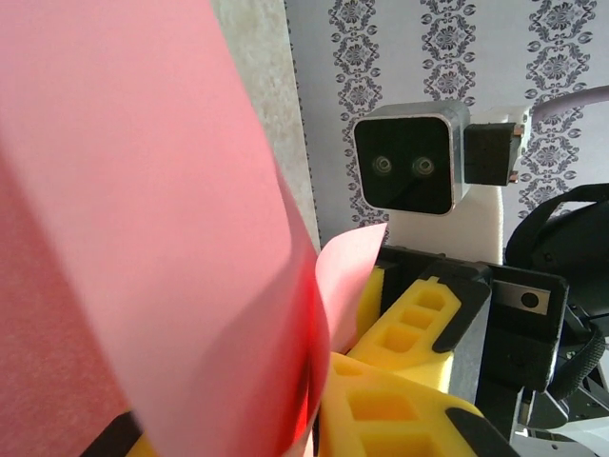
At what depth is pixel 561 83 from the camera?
494 mm

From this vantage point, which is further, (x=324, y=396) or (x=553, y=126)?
(x=553, y=126)

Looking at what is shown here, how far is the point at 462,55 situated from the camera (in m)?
0.521

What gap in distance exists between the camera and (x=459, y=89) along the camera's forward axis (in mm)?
539

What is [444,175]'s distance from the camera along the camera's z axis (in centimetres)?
14.2

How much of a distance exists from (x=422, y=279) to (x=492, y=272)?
1.30 inches

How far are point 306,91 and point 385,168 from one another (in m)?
0.502

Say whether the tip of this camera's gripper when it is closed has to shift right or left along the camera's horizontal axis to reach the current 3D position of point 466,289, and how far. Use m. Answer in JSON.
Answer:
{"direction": "right", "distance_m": 0.058}

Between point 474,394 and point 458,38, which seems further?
point 458,38

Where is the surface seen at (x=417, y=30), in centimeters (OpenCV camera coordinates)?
(17.0, -28.6, 52.9)

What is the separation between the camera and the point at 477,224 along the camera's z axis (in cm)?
15.6

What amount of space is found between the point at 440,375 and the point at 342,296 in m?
0.034

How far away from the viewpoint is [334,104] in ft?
1.993

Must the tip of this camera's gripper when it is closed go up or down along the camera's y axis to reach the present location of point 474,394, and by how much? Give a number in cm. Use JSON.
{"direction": "down", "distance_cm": 2.2}

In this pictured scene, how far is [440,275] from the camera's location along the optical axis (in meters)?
0.140

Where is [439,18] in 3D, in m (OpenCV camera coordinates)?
(0.196, -0.296, 0.515)

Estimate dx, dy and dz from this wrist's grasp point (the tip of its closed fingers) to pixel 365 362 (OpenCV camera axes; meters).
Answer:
(0.018, 0.002, 0.009)

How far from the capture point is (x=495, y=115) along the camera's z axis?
144 mm

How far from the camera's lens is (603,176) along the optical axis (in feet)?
1.668

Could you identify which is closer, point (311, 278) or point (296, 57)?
point (311, 278)

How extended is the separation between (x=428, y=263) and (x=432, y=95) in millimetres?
475

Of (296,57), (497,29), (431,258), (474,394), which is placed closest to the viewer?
(474,394)

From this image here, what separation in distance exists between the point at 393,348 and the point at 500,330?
0.065 metres

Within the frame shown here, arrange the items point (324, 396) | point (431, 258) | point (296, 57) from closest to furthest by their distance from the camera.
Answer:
point (324, 396) < point (431, 258) < point (296, 57)

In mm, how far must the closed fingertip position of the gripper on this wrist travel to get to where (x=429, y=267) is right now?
76

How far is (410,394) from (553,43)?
58.4cm

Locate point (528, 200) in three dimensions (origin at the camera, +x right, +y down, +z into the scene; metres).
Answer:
(0.344, -0.047, 0.554)
